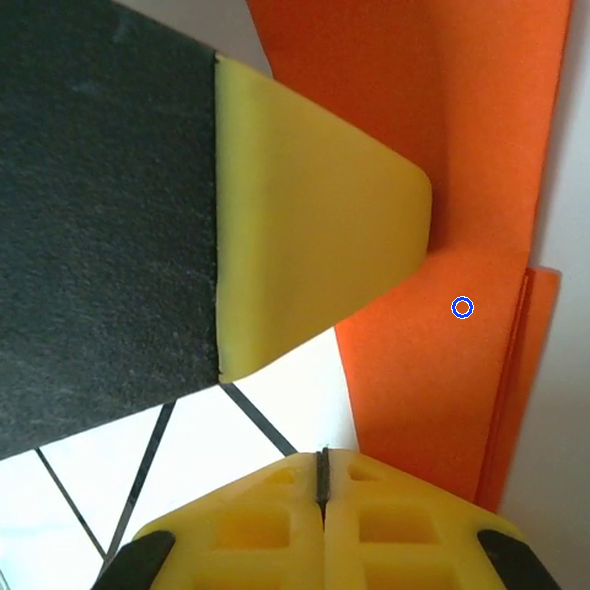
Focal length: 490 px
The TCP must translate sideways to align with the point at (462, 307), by 2 centimeters to the right.
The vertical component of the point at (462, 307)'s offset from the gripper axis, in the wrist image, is 4 centimeters up.
